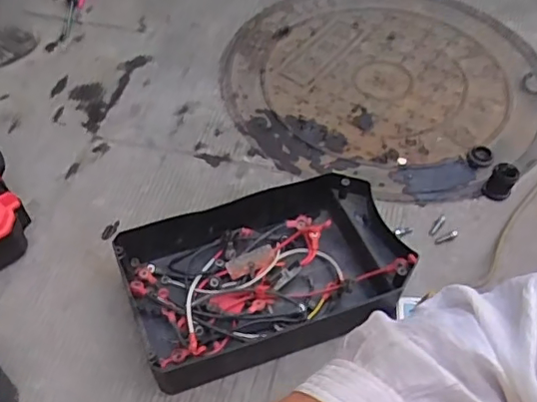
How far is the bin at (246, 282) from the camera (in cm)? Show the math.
Edges: (141, 335), (413, 250)
Actual span ≈ 37.9 cm
Apparent span = sqrt((413 - 141)^2 + (335 - 250)^2) = 285 px
Focal length ≈ 580 px
Distance from the camera = focal length * actual span / apparent span = 580 * 37.9 / 285 = 77.1 cm
